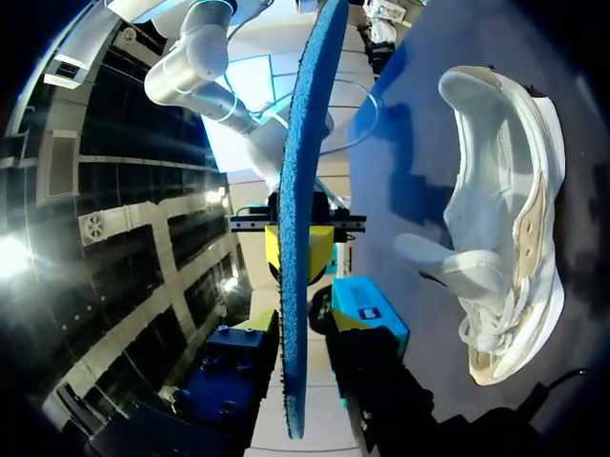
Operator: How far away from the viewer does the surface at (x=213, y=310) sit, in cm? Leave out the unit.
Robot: 490.4
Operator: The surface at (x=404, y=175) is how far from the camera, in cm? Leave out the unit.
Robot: 39.6
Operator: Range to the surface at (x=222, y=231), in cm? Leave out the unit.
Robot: 555.2
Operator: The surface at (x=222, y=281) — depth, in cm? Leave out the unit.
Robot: 548.5
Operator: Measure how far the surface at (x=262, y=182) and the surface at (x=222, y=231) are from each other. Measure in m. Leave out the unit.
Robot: 3.823
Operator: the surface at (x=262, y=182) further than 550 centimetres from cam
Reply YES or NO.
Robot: NO
